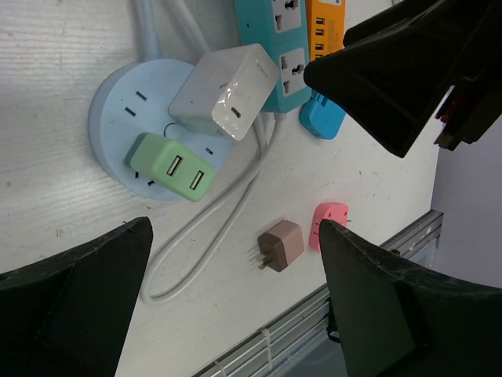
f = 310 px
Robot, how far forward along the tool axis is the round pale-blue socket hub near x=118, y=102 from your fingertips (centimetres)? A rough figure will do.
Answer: That'd be 8 centimetres.
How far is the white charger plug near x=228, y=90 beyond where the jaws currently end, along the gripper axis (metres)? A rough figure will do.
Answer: It's 0.07 metres.
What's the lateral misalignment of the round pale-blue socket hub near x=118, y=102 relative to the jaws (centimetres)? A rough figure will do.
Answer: Something like 8 centimetres left.
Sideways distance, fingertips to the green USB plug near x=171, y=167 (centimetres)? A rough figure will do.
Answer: Estimate: 4 centimetres left.
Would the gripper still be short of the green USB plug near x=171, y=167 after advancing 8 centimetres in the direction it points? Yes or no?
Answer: no
